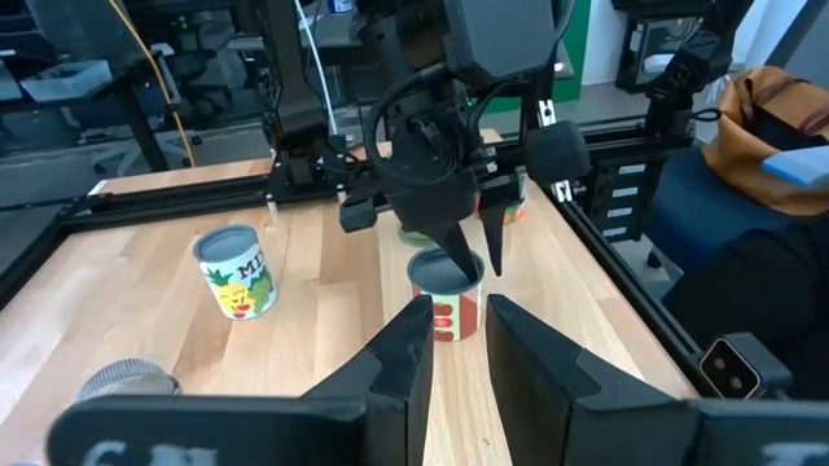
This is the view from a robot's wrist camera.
the pineapple can at <228, 254> left or right of hand ... left
forward distance from the jaw tips along the approach axis to the pineapple can at <228, 254> (cm) ... 29.5
